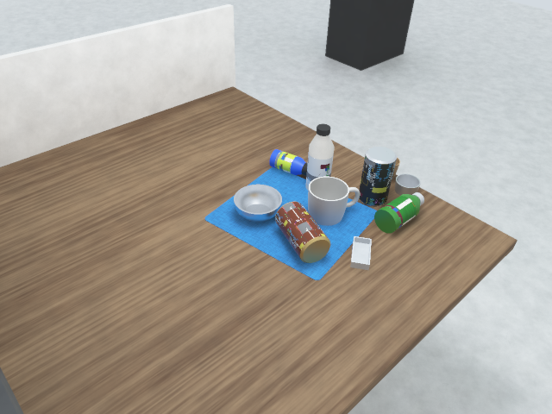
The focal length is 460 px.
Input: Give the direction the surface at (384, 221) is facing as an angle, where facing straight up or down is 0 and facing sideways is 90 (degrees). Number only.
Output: 90
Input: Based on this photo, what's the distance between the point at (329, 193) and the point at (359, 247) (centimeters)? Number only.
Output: 15.2
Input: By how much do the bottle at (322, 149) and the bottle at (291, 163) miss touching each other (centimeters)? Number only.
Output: 0.7
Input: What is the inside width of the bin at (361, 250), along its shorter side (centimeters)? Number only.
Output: 3.2
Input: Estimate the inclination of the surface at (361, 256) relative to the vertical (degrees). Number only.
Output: 90
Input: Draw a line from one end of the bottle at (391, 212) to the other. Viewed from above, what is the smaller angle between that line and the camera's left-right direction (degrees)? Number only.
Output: 42
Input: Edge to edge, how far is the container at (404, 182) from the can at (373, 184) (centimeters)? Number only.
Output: 2.9
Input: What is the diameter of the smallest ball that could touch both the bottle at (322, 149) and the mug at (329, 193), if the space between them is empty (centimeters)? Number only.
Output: 3.1
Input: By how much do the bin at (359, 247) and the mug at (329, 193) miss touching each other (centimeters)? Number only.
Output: 5.8
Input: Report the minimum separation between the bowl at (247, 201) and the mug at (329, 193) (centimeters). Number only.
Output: 5.5
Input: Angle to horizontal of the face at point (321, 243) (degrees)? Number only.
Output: 88
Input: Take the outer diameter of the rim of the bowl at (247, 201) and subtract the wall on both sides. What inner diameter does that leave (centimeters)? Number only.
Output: 9.5
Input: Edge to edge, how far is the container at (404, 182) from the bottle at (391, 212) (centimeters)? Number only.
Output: 2.6
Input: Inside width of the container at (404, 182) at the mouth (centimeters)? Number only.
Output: 5.2
